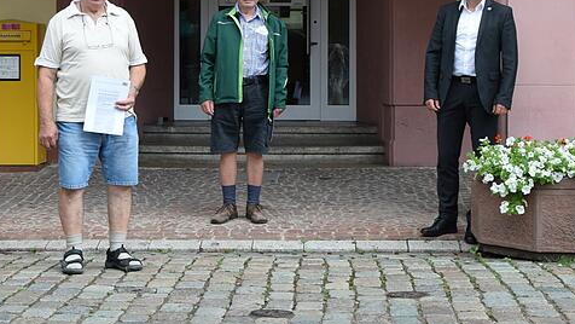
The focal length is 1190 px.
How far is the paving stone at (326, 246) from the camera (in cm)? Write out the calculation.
Edges: (304, 246), (355, 246)
Actual size ≈ 33.1 cm
Apparent size = 355 − 304 = 51 px
Distance from the camera = focal length × actual size ÷ apparent size = 1190 × 33.1 ÷ 51 = 772.3 cm
